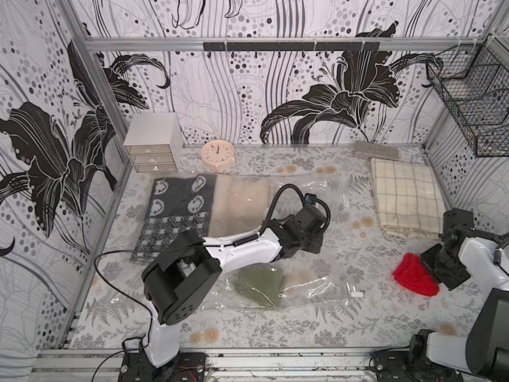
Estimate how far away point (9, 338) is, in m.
0.699
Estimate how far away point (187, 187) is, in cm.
105.6
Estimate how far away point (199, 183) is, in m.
1.047
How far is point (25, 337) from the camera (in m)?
0.744
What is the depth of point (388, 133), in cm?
123.6
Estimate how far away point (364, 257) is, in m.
0.937
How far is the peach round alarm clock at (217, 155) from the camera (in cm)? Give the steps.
Edge pixels: (201, 155), (233, 155)
Actual size ≈ 12.2 cm
Apparent size = 233 - 201 = 32 px
Focal length ≈ 310 px
Depth = focal length · actual size / apparent size = 310 · 12.2 / 32 = 118.2 cm
